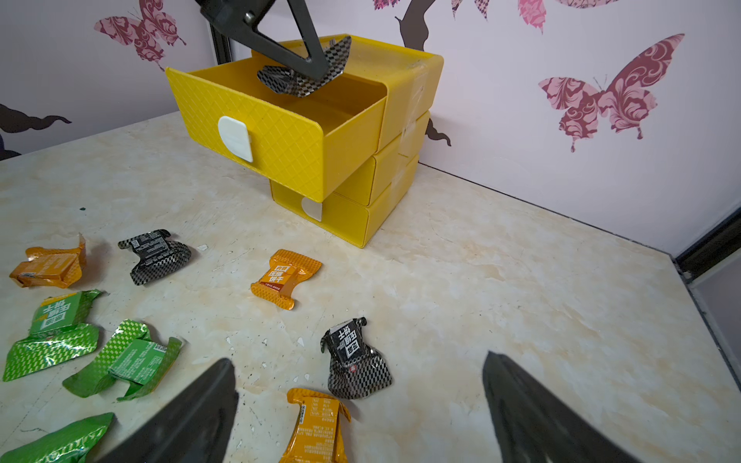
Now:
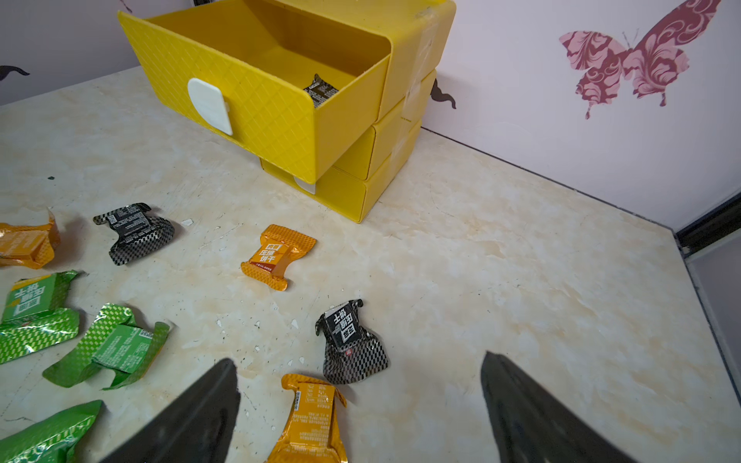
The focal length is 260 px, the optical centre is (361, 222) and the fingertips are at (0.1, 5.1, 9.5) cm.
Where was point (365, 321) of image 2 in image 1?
[368, 339]
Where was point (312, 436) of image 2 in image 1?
[316, 450]
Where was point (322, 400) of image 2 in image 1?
[326, 414]
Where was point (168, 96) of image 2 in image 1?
[199, 133]
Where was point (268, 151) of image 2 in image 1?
[283, 175]
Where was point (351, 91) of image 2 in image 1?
[354, 125]
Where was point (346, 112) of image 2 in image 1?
[350, 142]
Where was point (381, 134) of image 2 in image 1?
[381, 164]
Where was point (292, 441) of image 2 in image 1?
[296, 455]
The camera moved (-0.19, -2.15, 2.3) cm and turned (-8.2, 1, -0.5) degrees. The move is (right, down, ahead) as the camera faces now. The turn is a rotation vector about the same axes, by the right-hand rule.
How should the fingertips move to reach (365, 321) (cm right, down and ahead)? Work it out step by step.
Same point in image 1: (368, 339)
Lens distortion: small
Corrected for the turn = (368, 339) rotated by (8.2, -1, 0.5) degrees = (362, 297)
Disparity in y = 297 - 321 = -24 px
Pixels from centre = 297 - 222 = 75 px
Depth = (focal length * move down - pixels from centre * move ahead) / disparity = (260 * (-2.15) - 75 * 2.3) / (-24) = (-559 - 172.5) / (-24) = -731.5 / (-24) = 30.5 cm
Right of the camera ~ 0.4 cm
Down from the camera ~ 10.8 cm
From the fingertips = (right, down, depth) - fingertips = (0.4, 10.8, 30.5) - (0.1, 5.1, 9.5) = (0.3, 5.7, 21.0) cm
Would the fingertips close on that exact spot? no
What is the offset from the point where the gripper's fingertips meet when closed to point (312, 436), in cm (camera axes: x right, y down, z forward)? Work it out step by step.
Same point in image 1: (316, 450)
Lens distortion: small
Corrected for the turn = (316, 450) rotated by (8.2, -1, 0.5) degrees = (315, 391)
Disparity in y = 391 - 436 = -45 px
Pixels from centre = 391 - 222 = 169 px
Depth = (focal length * move down - pixels from centre * move ahead) / disparity = (260 * (-2.15) - 169 * 2.3) / (-45) = (-559 - 388.7) / (-45) = -947.7 / (-45) = 21.1 cm
Right of the camera ~ -4.0 cm
Down from the camera ~ 16.3 cm
From the fingertips = (right, down, depth) - fingertips = (-4.0, 16.3, 21.1) - (0.1, 5.1, 9.5) = (-4.1, 11.2, 11.6) cm
Would the fingertips close on that exact spot? no
